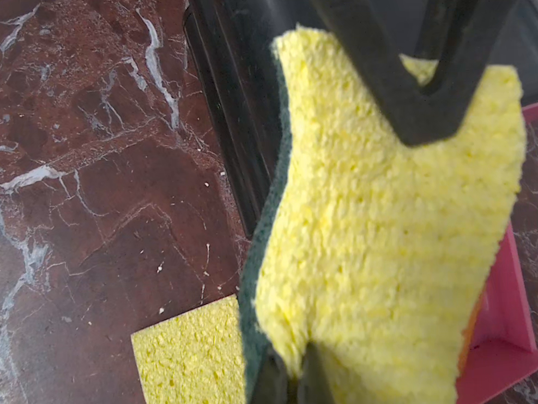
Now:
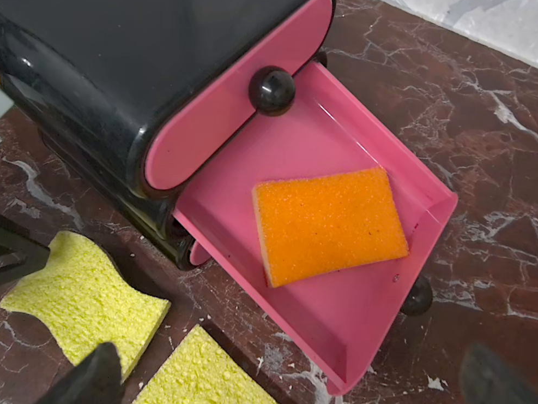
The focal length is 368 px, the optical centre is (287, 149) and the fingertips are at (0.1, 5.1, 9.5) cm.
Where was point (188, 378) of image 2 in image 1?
[205, 338]
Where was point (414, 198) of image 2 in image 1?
[490, 317]
